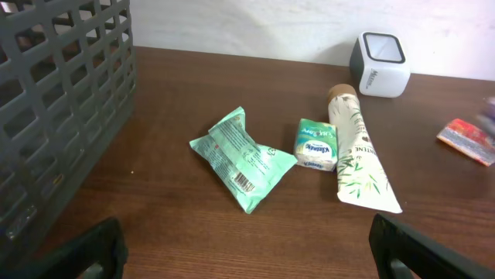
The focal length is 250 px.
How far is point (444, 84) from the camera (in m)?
0.568
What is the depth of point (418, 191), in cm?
31.7
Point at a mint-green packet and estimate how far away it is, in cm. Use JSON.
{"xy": [250, 165], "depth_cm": 27.4}
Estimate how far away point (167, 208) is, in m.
0.269
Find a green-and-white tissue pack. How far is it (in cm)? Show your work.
Location: (315, 146)
Opposite edges: (295, 141), (336, 149)
Size in pixels = √((336 - 295)² + (149 - 141)²) = 42 px
Physical size ≈ 5.3 cm
Distance from the camera = focal length · physical size / size in pixels = 250 · 5.3 / 42 = 31.5 cm
